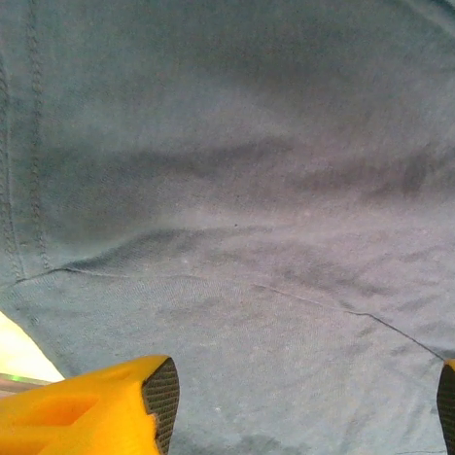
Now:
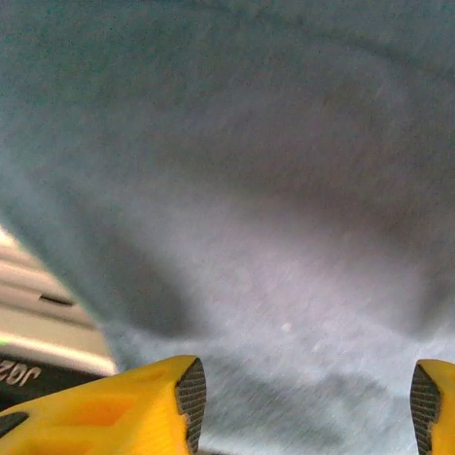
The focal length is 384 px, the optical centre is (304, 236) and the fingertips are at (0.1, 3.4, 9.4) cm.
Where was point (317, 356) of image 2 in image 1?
[237, 425]
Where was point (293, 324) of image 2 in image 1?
[222, 406]
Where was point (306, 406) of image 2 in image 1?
out of view
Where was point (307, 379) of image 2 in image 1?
[231, 442]
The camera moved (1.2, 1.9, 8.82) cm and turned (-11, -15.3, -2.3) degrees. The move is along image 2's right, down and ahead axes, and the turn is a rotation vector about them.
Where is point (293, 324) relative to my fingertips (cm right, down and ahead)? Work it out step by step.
Match in image 1: (222, 406)
Lens distortion: small
Without the rotation = (222, 406) rotated by (11, 15.3, 2.3) degrees = (323, 320)
Parallax in x = 323 - 293 = 30 px
Pixels from centre = 323 - 304 = 19 px
Depth = (focal length * move right - pixels from centre * move ahead) / parallax = (384 * 1.2 - 19 * 8.82) / 30 = (460.8 - 167.58) / 30 = 293.22 / 30 = 9.8 cm
Right of the camera = (x - centre x) * depth / focal length = (293 - 304) * 9.8 / 384 = -0.3 cm
Down from the camera = (y - centre y) * depth / focal length = (324 - 236) * 9.8 / 384 = 2.2 cm
From the fingertips = (right, down, depth) - fingertips = (-0.3, 2.2, 9.8) - (0.1, 3.4, 9.4) = (-0.4, -1.2, 0.4) cm
Is that point where the fingertips would close? maybe
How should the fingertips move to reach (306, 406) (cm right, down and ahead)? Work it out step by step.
Match in image 1: out of view, so can't triangulate
Depth by eye ~ 12.0 cm
Right of the camera = (x - centre x) * depth / focal length = (306 - 304) * 12.0 / 384 = 0.1 cm
Down from the camera = (y - centre y) * depth / focal length = (406 - 236) * 12.0 / 384 = 5.3 cm
From the fingertips = (right, down, depth) - fingertips = (0.1, 5.3, 12.0) - (0.1, 3.4, 9.4) = (0.0, 1.9, 2.6) cm
Is that point where the fingertips would close? no
